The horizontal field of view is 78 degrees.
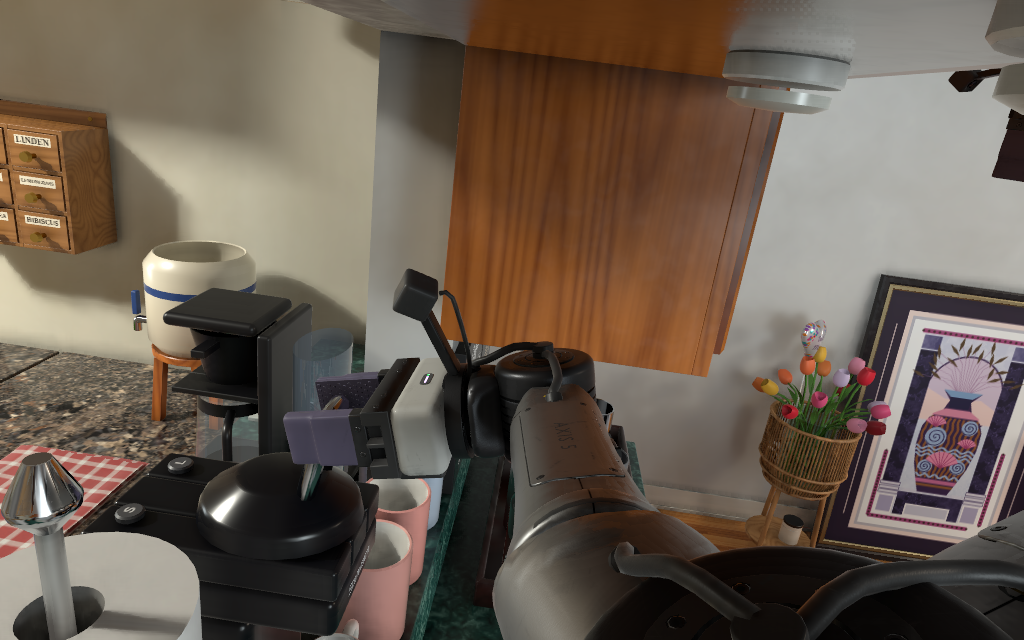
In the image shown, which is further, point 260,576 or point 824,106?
point 260,576

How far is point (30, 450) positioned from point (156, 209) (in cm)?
54.0

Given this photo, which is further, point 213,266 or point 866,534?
point 866,534

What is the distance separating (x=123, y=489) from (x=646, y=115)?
1.03m

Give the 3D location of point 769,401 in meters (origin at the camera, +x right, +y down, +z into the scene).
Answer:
(1.045, 0.331, 2.586)

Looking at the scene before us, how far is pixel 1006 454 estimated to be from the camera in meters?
2.50

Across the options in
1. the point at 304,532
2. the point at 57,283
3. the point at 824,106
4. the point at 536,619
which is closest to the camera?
the point at 536,619

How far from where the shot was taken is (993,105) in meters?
2.17

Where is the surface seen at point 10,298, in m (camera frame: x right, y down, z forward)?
(-1.166, -0.050, 1.482)

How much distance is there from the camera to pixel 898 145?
7.324 ft

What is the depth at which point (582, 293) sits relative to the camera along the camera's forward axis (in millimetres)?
692

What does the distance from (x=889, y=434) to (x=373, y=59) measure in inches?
93.23

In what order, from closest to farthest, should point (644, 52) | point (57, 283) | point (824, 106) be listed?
1. point (824, 106)
2. point (644, 52)
3. point (57, 283)

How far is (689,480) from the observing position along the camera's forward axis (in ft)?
8.97

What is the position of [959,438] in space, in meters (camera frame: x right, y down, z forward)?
(1.751, 0.464, 2.494)

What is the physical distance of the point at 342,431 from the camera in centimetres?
44.4

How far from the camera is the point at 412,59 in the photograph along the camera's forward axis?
2.461ft

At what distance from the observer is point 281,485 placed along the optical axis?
19.21 inches

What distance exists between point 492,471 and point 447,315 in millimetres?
584

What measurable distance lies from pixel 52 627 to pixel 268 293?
115.5 centimetres

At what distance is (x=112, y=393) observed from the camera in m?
1.36

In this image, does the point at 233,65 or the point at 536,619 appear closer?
the point at 536,619

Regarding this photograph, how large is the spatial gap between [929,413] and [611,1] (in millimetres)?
2785
